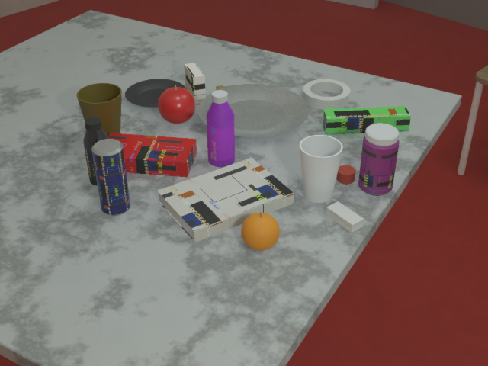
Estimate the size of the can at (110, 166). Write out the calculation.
Actual size ≈ 13.8 cm
Edges: (106, 138), (117, 214)
Size in pixels = √((117 − 106)² + (214 − 138)²) = 77 px
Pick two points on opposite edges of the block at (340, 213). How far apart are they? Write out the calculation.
Actual size ≈ 6.8 cm
Edges: (329, 205), (360, 227)
Size in pixels = √((360 − 329)² + (227 − 205)²) = 38 px
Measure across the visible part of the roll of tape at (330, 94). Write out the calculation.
Actual size ≈ 10.6 cm
Edges: (303, 94), (349, 94)
Size in pixels = 349 − 303 = 46 px
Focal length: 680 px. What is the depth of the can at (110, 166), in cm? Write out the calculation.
Depth = focal length × actual size ÷ size in pixels = 680 × 13.8 ÷ 77 = 121.9 cm
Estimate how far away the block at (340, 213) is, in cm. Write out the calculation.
Depth = focal length × actual size ÷ size in pixels = 680 × 6.8 ÷ 38 = 121.7 cm
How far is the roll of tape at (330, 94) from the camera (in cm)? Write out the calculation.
Depth = focal length × actual size ÷ size in pixels = 680 × 10.6 ÷ 46 = 156.7 cm
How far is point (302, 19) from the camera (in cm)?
434.5
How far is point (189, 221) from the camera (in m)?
1.164
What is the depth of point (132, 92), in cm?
158.7
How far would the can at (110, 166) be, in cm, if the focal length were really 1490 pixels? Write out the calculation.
Depth = focal length × actual size ÷ size in pixels = 1490 × 13.8 ÷ 77 = 267.0 cm
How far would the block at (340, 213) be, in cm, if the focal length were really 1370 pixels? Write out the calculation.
Depth = focal length × actual size ÷ size in pixels = 1370 × 6.8 ÷ 38 = 245.2 cm
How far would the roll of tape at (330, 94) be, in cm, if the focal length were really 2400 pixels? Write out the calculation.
Depth = focal length × actual size ÷ size in pixels = 2400 × 10.6 ÷ 46 = 553.0 cm
